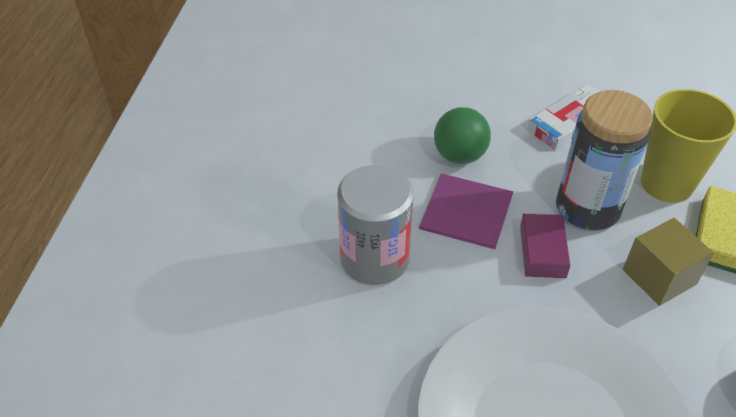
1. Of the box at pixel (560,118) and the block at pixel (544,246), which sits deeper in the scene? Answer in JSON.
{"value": "box"}
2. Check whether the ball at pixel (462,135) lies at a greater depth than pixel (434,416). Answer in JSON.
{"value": true}
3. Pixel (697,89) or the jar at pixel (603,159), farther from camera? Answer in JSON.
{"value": "pixel (697,89)"}
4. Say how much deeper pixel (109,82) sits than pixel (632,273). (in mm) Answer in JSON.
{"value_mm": 1347}
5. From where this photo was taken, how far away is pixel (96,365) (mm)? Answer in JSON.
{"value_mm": 749}
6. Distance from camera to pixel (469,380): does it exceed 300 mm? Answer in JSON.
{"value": true}
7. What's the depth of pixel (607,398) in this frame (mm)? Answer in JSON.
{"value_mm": 720}
